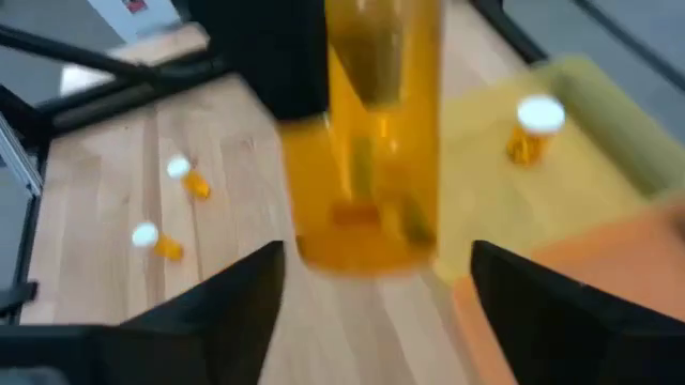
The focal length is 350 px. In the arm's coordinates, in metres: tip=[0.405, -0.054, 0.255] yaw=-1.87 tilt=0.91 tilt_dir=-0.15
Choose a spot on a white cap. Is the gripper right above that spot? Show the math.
White cap: pixel (541, 108)
Where the gripper would land: (377, 253)
Error right in the picture ≈ 0.161 m
Error up in the picture ≈ 0.220 m
Picture right, in the arm's axes = (cos(yaw), sin(yaw)) = (cos(-1.87), sin(-1.87)) = (-0.295, -0.956)
Picture up, in the arm's axes = (-sin(yaw), cos(yaw)) = (0.956, -0.295)
Move = error right · picture right + error up · picture up = 0.161 · (-0.295, -0.956) + 0.220 · (0.956, -0.295) = (0.163, -0.219) m
Target = tip + move = (0.405, -0.054) + (0.163, -0.219) = (0.568, -0.273) m
Distance to move = √(0.163² + (-0.219)²) = 0.273 m
Lined up (within 0.02 m)? 0.273 ≥ 0.02, so no
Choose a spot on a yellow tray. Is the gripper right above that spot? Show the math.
Yellow tray: pixel (612, 165)
Where the gripper would land: (377, 253)
Error right in the picture ≈ 0.244 m
Error up in the picture ≈ 0.182 m
Picture right, in the arm's axes = (cos(yaw), sin(yaw)) = (cos(-1.87), sin(-1.87)) = (-0.295, -0.956)
Picture up, in the arm's axes = (-sin(yaw), cos(yaw)) = (0.956, -0.295)
Move = error right · picture right + error up · picture up = 0.244 · (-0.295, -0.956) + 0.182 · (0.956, -0.295) = (0.102, -0.287) m
Target = tip + move = (0.405, -0.054) + (0.102, -0.287) = (0.507, -0.341) m
Distance to move = √(0.102² + (-0.287)²) = 0.305 m
Lined up (within 0.02 m)? 0.305 ≥ 0.02, so no
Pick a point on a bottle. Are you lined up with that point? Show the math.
Bottle: pixel (148, 239)
Where the gripper would land: (377, 253)
Error right in the picture ≈ -0.261 m
Error up in the picture ≈ 0.106 m
Picture right, in the arm's axes = (cos(yaw), sin(yaw)) = (cos(-1.87), sin(-1.87)) = (-0.295, -0.956)
Picture up, in the arm's axes = (-sin(yaw), cos(yaw)) = (0.956, -0.295)
Move = error right · picture right + error up · picture up = -0.261 · (-0.295, -0.956) + 0.106 · (0.956, -0.295) = (0.178, 0.218) m
Target = tip + move = (0.405, -0.054) + (0.178, 0.218) = (0.583, 0.164) m
Distance to move = √(0.178² + 0.218²) = 0.281 m
Lined up (within 0.02 m)? 0.281 ≥ 0.02, so no
